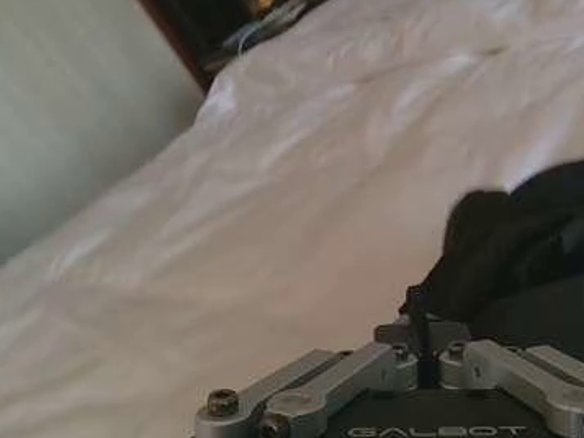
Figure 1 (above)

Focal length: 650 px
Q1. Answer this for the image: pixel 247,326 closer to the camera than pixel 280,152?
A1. yes

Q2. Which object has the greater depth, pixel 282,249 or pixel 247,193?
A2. pixel 247,193

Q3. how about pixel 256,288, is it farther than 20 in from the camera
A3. yes

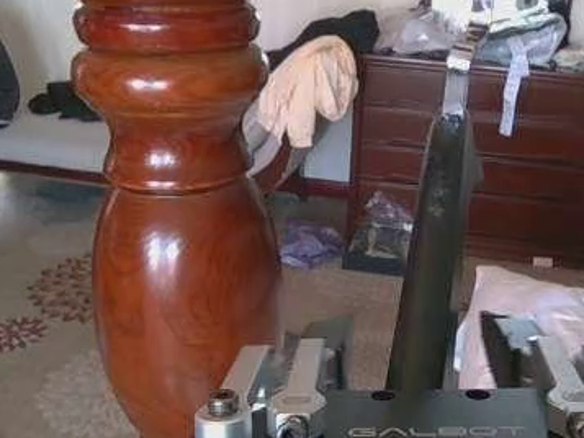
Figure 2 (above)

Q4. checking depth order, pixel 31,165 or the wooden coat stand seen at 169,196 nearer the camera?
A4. the wooden coat stand seen at 169,196

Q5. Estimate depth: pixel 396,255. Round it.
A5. about 110 in

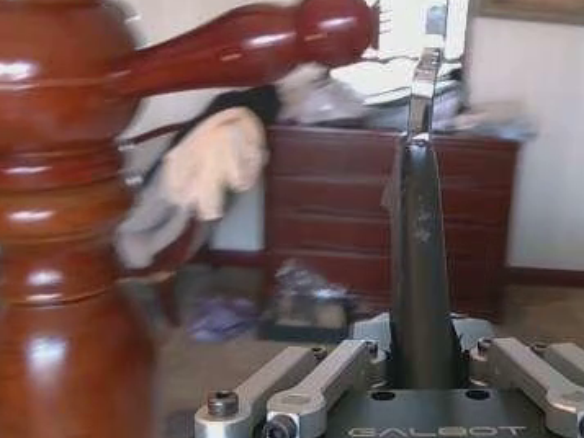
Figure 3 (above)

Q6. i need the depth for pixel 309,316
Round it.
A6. about 116 in

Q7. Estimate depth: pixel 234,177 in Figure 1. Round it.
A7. about 45 in

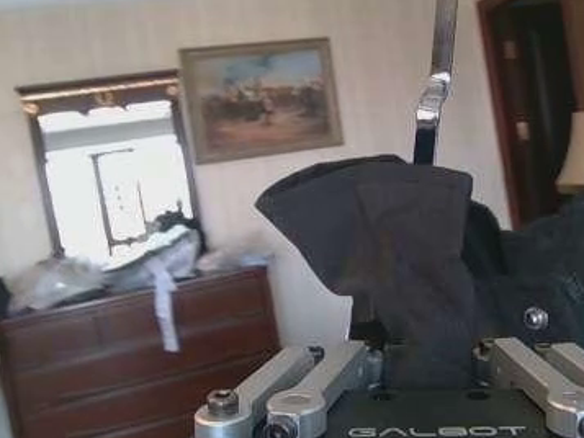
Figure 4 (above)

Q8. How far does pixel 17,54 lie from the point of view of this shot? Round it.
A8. about 131 in

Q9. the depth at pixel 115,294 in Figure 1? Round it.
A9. about 39 in

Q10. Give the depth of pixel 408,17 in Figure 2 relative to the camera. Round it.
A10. about 108 in

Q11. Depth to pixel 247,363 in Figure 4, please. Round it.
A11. about 122 in

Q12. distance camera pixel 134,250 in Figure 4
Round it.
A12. about 130 in

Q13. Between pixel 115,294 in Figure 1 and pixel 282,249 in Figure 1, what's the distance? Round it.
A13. about 12 in

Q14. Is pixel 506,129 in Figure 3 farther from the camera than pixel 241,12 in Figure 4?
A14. no

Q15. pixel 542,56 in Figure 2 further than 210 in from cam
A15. no

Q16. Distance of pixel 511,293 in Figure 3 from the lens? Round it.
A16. about 132 in

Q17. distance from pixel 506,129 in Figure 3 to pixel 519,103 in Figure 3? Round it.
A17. about 20 in

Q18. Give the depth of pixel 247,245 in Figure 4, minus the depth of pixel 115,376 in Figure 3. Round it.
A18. 111 in

